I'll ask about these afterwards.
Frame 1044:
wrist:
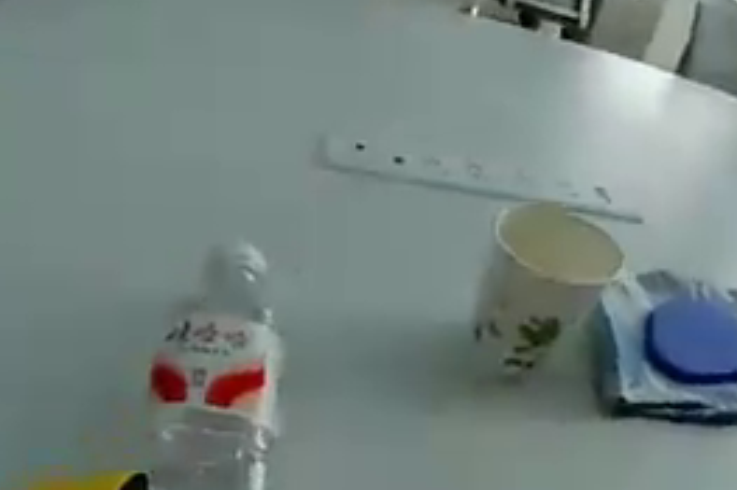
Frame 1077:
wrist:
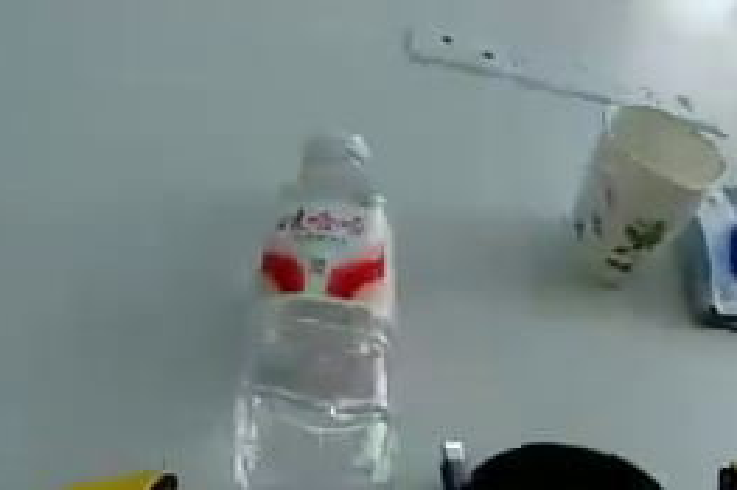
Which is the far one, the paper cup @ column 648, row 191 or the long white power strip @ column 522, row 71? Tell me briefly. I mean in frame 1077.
Farther: the long white power strip
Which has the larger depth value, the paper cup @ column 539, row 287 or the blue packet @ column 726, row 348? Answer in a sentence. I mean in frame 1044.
The farther one is the blue packet.
